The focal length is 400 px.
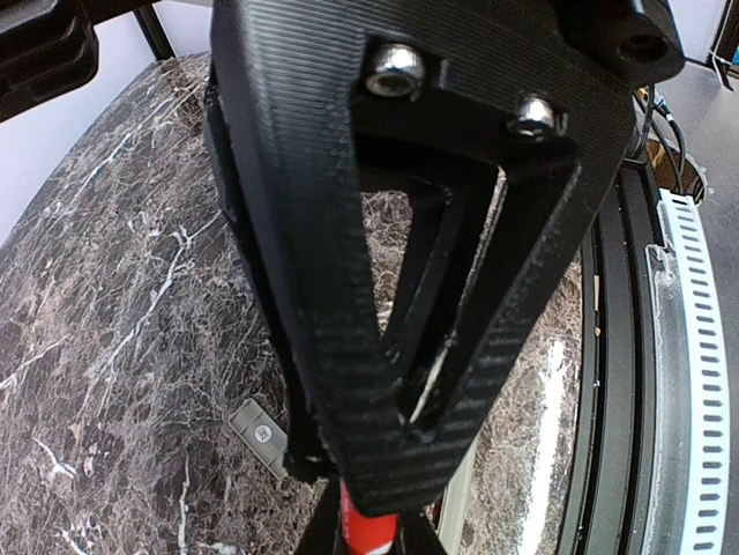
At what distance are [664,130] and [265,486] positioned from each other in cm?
48.6

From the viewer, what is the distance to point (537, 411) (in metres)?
0.218

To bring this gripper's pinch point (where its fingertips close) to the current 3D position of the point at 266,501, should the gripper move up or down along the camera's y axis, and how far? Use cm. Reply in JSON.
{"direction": "down", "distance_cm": 8.3}

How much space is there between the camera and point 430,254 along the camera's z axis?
3.15 inches

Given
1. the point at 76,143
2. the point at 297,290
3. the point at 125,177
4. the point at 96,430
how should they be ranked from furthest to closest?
the point at 76,143, the point at 125,177, the point at 96,430, the point at 297,290

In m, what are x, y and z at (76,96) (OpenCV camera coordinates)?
(-0.492, -0.316, 0.515)

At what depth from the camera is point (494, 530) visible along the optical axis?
0.186 meters

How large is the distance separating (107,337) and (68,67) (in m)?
0.301

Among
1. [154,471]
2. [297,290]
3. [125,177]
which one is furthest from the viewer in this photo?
[125,177]

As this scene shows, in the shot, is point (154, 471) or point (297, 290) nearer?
point (297, 290)

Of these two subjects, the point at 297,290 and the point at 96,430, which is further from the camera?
the point at 96,430

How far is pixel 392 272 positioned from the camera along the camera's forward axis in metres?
0.286

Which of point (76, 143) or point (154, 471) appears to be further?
point (76, 143)

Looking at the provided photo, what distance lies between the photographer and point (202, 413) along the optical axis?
0.823 feet

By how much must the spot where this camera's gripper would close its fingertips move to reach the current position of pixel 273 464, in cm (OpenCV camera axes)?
(-5.7, 6.2, 13.3)

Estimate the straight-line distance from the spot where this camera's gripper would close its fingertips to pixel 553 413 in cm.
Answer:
17.3

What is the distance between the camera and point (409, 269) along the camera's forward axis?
0.085 m

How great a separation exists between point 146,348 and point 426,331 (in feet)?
0.940

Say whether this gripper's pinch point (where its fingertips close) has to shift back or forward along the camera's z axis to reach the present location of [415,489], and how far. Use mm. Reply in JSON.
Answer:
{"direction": "back", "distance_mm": 35}

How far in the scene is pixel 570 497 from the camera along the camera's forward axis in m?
0.187

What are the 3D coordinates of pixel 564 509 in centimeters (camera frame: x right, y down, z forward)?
(12.0, 13.5, 18.4)

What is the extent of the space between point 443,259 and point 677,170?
37.9cm

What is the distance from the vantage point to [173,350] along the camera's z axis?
0.920ft

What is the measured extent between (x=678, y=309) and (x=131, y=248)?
0.482 m

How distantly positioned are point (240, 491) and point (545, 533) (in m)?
0.188

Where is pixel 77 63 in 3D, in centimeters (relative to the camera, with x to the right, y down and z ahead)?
(-6.0, -4.6, 6.0)

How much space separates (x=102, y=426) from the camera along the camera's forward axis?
254 millimetres
